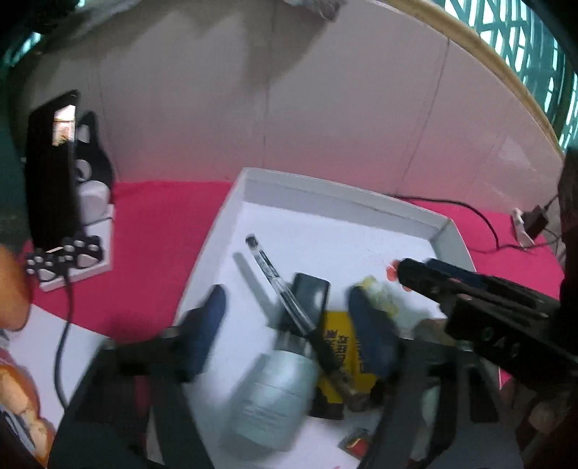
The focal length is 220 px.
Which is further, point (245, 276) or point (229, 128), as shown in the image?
point (229, 128)

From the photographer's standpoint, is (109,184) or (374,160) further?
(374,160)

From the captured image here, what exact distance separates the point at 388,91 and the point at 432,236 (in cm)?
18.3

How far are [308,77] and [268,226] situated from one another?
0.512ft

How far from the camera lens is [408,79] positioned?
0.172 m

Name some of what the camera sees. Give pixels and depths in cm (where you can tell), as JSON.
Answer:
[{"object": "yellow lighter", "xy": [338, 343], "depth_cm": 14.0}, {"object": "paw-print stand", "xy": [86, 251]}, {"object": "clear pen", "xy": [275, 285]}, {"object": "black lighter", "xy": [313, 294], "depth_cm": 15.2}, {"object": "white tray", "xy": [325, 197], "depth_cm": 22.1}, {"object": "white bottle", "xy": [275, 393], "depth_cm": 9.7}]

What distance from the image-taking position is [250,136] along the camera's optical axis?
0.727 feet

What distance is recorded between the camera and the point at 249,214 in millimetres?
225

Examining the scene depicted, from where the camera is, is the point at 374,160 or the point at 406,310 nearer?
the point at 406,310

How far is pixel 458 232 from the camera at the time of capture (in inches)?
8.02

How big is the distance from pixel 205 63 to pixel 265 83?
0.212ft

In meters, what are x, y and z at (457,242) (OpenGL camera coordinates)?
(0.198, -0.008, -0.202)

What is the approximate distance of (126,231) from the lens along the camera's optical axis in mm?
191

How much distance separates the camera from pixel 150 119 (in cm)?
18.6

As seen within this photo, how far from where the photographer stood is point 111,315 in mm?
133

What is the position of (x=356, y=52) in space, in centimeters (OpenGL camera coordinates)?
(6.9, 18.1, -15.5)

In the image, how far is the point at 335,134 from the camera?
0.743 ft

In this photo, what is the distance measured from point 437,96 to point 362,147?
0.126m
